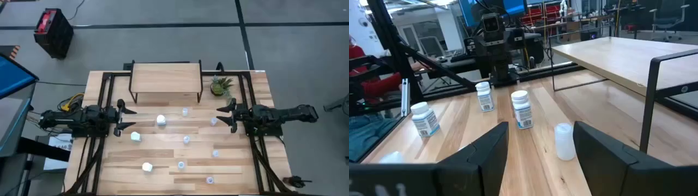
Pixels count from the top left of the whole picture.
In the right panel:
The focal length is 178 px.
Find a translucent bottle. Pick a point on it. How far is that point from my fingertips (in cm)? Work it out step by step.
Where the fingertips would meet: pixel (542, 129), depth ≈ 10.9 cm
Translucent bottle: pixel (565, 142), depth ≈ 30.5 cm
Forward = object depth − fingertip depth = 30.5 − 10.9 = 19.6 cm
Right of the fingertips ≈ 5.8 cm
Down from the fingertips ≈ 5.7 cm
Distance = √(forward² + right² + down²) = √(19.6² + 5.8² + 5.7²) = 21.2 cm
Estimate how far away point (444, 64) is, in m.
1.138
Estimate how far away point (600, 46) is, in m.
0.463
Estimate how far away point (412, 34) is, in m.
3.756
